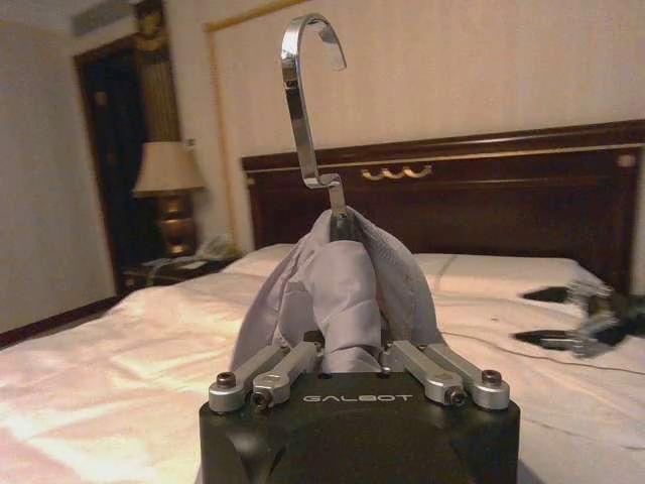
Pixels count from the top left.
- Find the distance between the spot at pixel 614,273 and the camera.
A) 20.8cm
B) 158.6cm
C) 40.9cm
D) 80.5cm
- B
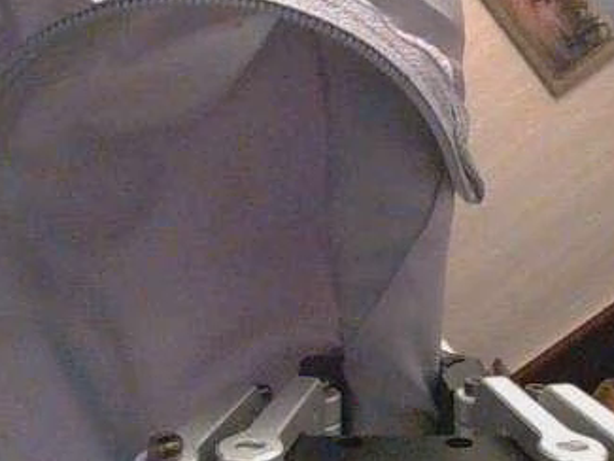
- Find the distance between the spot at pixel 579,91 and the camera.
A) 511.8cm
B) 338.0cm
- B
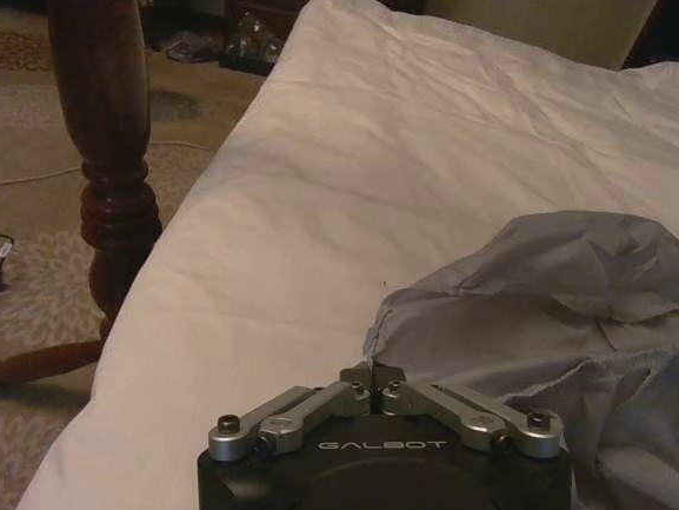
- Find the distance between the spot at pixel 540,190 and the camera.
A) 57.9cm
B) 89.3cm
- A
